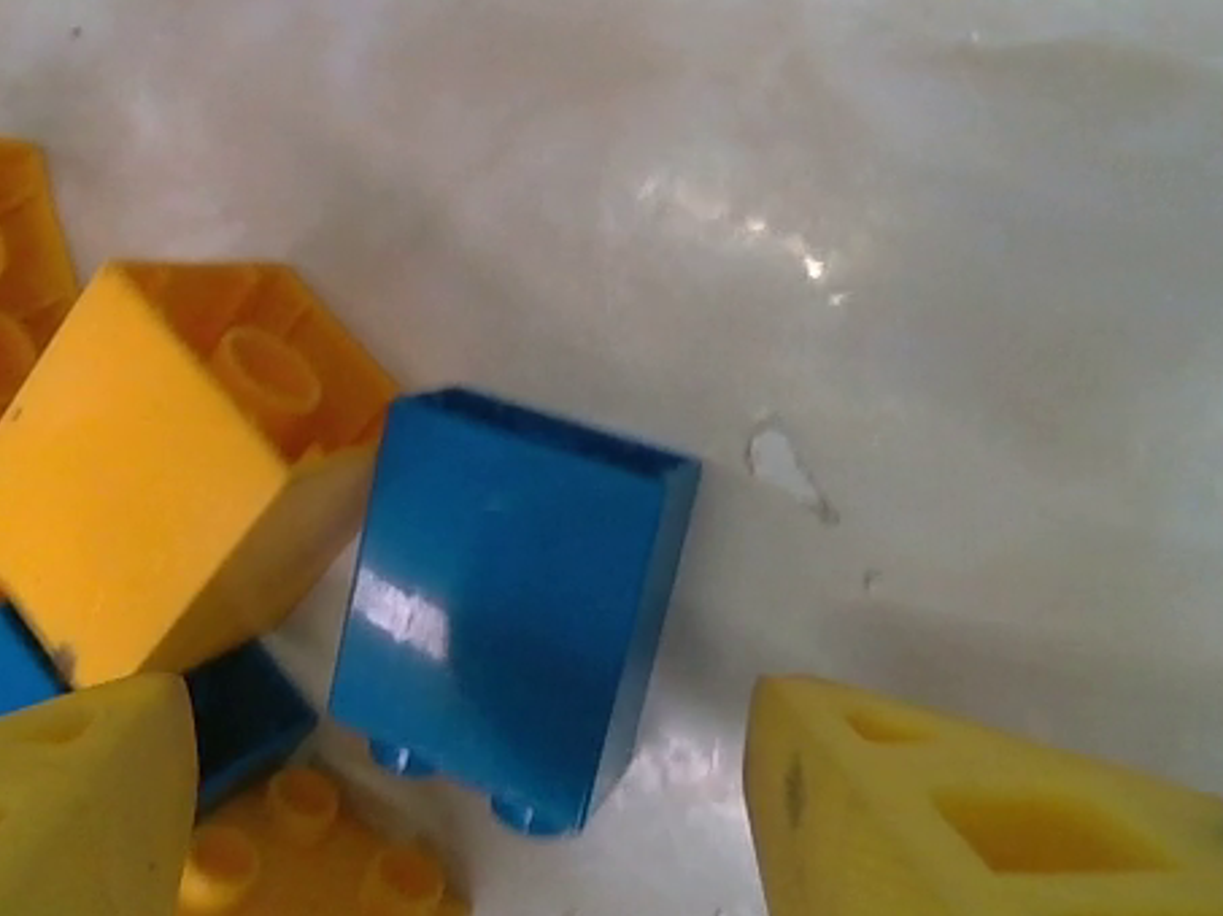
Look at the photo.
Input: With x increasing rightward, is the step dx from the image centre to the yellow brick located at x=160, y=493 positive?
Options: yes | no
Output: no
Input: To push the yellow brick located at x=160, y=493 off the farther of the photo's left and right edges, which side of it do I poke, right or left?
Options: left | right
Output: left
